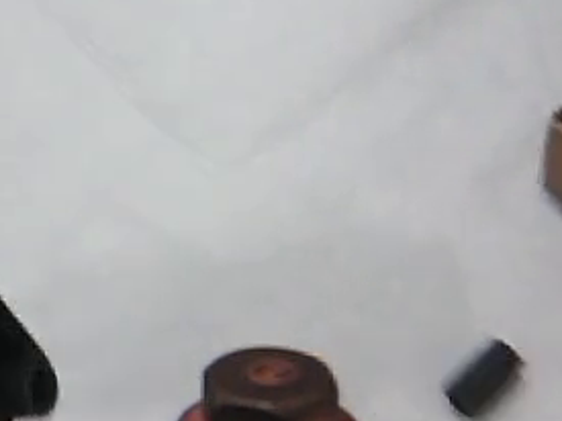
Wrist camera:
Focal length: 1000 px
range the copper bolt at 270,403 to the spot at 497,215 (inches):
16.3
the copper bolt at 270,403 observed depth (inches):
3.9
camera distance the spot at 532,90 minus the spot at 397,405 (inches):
3.1
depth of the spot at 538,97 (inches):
21.0
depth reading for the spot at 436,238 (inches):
19.6
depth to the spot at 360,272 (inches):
19.3
